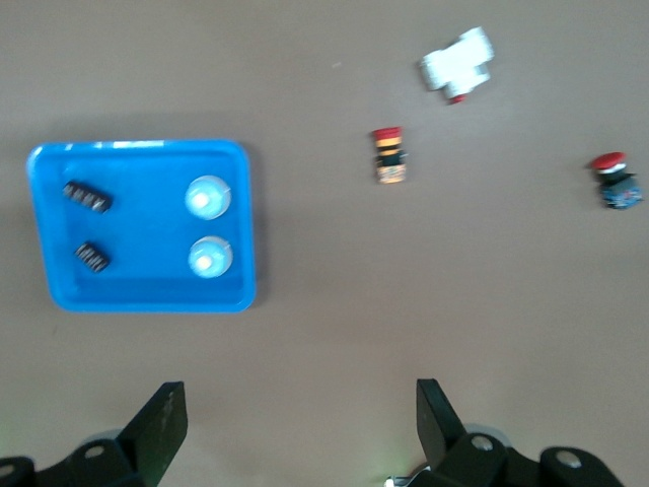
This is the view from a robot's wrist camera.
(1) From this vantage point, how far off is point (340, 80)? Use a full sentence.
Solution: Measured from the camera, point (340, 80) is 55.8 centimetres away.
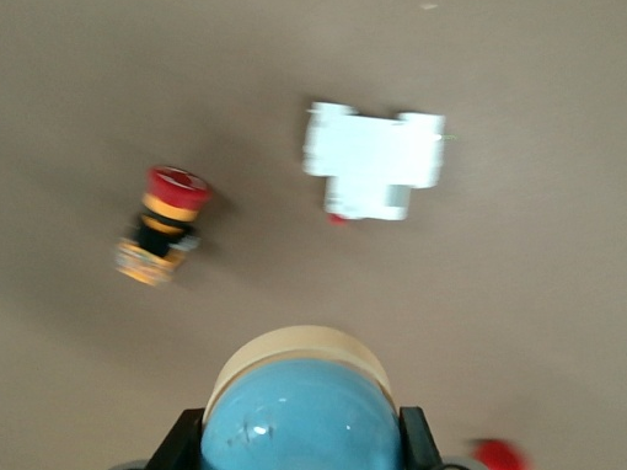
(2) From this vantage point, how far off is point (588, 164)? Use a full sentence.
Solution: Measured from the camera, point (588, 164) is 30.6 centimetres away.
